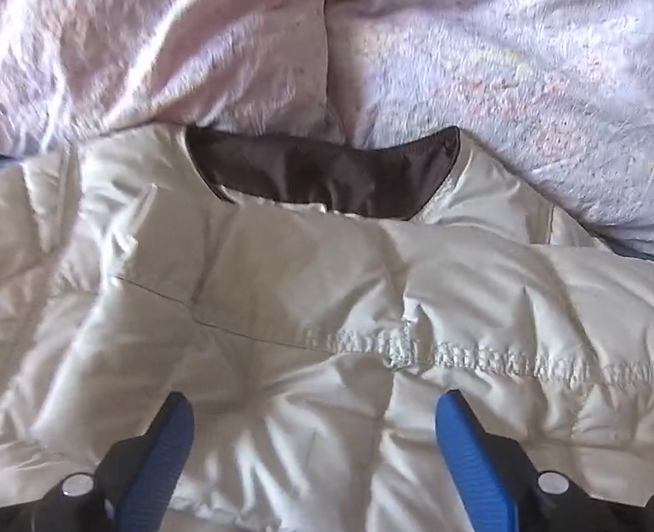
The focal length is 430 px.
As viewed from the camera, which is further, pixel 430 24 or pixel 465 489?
pixel 430 24

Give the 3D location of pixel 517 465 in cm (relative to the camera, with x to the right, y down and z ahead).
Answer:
(4.2, 4.3, 8.0)

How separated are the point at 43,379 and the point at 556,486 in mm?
195

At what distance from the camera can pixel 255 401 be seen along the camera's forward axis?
0.17 metres

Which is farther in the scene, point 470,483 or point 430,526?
point 430,526

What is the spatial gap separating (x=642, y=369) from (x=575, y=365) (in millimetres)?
44

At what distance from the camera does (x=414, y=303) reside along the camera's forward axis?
0.639 ft

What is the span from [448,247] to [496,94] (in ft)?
0.45

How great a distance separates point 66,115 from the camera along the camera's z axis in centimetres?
27.0

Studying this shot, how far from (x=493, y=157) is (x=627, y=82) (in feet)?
0.42

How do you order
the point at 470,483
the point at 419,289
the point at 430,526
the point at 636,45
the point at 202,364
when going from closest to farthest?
the point at 470,483, the point at 430,526, the point at 202,364, the point at 419,289, the point at 636,45

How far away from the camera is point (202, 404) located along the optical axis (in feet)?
0.51

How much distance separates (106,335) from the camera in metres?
0.15

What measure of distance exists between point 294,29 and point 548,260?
226 millimetres

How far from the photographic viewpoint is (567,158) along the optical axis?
27.9 centimetres

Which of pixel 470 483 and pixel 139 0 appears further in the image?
pixel 139 0

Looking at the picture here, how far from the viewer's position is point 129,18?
0.25 metres

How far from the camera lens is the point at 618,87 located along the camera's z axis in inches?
9.57

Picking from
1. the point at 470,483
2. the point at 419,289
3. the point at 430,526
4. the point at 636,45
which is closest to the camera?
the point at 470,483

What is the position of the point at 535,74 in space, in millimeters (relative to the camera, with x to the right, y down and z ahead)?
(148, -137, 259)

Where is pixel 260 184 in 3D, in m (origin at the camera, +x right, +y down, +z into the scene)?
(-0.043, -0.053, 0.276)

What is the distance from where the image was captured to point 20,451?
131 mm

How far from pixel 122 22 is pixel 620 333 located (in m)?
0.37
